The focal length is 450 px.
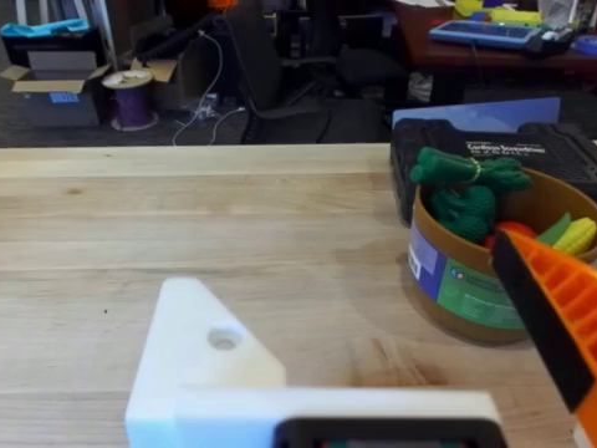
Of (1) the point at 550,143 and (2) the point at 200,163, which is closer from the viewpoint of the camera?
(1) the point at 550,143

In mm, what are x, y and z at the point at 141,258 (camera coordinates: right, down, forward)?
(-159, 34, 450)

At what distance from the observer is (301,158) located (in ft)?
2.06

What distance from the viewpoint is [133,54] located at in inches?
116.93

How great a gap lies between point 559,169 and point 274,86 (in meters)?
1.31

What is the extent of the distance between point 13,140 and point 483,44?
2.61 metres

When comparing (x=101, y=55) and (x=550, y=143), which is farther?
(x=101, y=55)

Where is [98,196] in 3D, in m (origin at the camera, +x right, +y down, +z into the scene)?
(-0.243, -0.034, 0.543)

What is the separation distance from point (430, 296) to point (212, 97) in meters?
2.92

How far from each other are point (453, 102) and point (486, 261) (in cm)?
138.6

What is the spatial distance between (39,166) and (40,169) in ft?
0.04

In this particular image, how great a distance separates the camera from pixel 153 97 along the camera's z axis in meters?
2.94

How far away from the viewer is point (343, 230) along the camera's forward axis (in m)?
0.49

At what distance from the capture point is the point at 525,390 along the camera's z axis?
33.6cm

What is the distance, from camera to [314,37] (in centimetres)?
221.6

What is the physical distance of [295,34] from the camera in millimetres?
2878

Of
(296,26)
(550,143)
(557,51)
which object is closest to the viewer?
(550,143)

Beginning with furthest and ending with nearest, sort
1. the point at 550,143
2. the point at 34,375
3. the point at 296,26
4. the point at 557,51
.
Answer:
the point at 296,26 > the point at 557,51 > the point at 550,143 > the point at 34,375

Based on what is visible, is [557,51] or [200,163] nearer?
[200,163]

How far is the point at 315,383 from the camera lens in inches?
13.25

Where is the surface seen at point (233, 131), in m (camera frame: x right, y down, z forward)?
(-0.397, -0.563, 2.742)

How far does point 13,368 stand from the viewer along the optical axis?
1.118ft

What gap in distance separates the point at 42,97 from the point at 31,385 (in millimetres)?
2923
